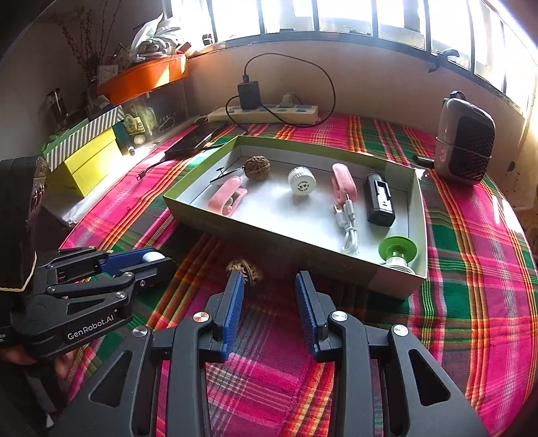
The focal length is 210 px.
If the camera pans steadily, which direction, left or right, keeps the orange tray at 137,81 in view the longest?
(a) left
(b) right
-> (a) left
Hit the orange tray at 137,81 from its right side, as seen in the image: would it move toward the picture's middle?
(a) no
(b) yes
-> (a) no
